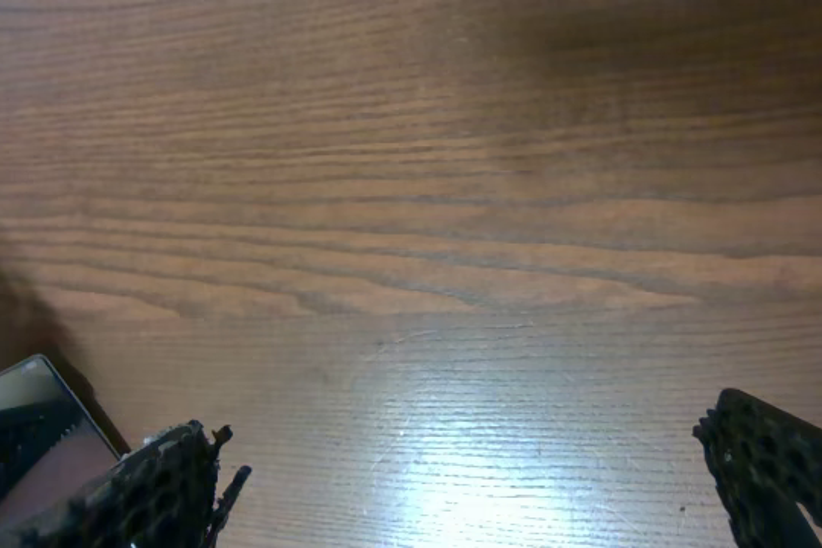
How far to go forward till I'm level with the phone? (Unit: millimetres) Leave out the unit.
155
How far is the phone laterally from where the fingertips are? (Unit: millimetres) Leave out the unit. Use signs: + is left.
251
